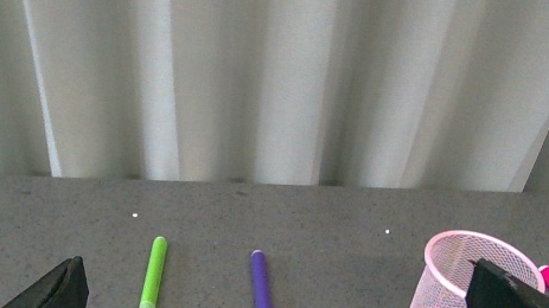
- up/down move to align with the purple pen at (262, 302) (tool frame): 10 inches down
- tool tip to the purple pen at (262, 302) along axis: 10 inches
